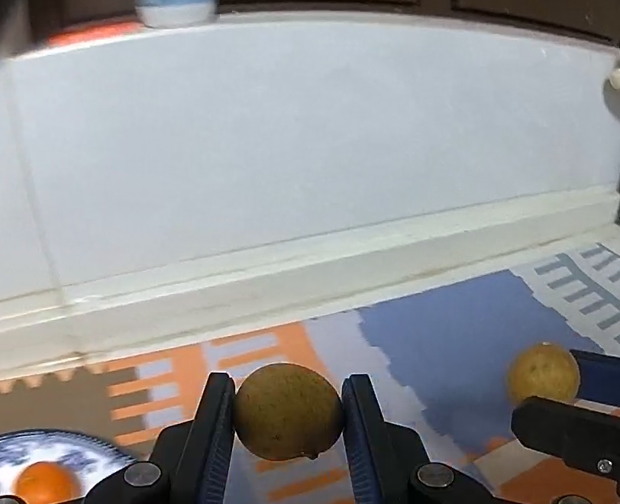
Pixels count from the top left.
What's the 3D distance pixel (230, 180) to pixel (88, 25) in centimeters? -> 17.4 cm
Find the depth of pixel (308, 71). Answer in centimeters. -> 33.9 cm
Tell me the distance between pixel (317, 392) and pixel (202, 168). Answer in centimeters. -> 26.3 cm
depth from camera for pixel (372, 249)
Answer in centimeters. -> 42.9 cm
